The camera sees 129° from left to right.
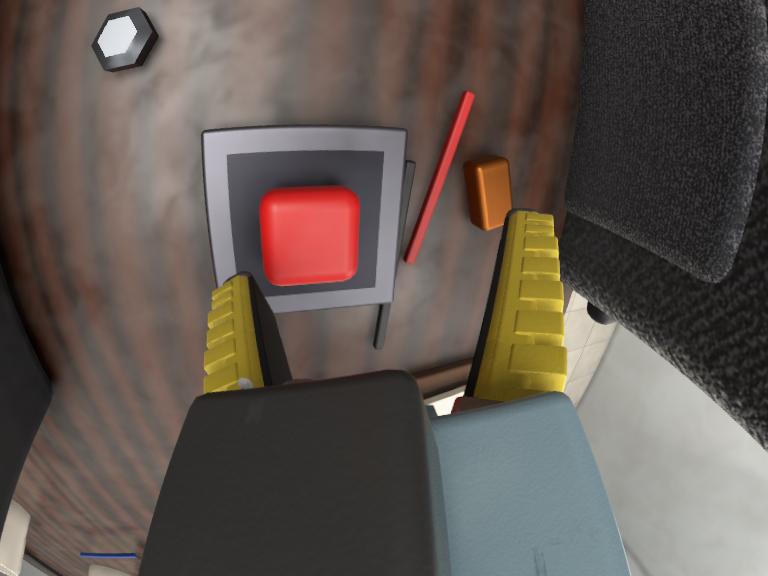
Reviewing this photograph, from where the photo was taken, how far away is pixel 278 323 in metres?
0.260

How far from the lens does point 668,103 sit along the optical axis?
16.2cm

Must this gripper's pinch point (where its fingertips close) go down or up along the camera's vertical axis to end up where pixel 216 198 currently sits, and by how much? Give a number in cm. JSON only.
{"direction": "up", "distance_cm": 4.4}

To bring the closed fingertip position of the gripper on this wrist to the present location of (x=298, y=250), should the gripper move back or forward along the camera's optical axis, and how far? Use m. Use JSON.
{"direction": "forward", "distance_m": 0.036}

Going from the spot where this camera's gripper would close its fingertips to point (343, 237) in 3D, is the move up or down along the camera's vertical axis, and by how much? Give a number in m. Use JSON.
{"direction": "up", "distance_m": 0.019}

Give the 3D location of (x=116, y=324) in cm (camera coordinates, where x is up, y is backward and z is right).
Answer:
(-2.9, -21.3, -21.4)

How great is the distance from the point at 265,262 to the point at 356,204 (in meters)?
0.059

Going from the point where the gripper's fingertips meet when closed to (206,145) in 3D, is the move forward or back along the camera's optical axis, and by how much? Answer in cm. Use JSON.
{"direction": "forward", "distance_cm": 2.0}

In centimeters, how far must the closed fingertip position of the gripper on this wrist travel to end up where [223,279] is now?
11.7

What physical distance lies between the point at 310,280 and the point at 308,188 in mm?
51

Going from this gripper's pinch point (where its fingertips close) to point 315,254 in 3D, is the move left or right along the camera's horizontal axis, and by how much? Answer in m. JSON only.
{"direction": "left", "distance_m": 0.035}

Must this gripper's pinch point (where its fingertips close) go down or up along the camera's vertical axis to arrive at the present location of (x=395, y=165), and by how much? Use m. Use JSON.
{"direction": "up", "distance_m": 0.068}

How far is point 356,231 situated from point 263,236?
0.051 m

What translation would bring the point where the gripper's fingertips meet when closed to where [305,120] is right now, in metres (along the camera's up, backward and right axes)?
(0.099, -0.055, -0.049)

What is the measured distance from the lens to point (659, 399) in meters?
1.524

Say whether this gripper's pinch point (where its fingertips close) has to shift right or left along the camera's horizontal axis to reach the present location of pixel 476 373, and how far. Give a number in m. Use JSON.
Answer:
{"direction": "right", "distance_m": 0.023}

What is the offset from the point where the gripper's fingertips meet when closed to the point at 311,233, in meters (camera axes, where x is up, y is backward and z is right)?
(0.020, -0.034, -0.036)

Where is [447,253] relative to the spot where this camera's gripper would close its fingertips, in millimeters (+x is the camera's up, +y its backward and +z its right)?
(20, -136, 55)

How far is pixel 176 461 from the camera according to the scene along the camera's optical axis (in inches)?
1.24

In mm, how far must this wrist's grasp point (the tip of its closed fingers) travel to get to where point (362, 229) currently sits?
81
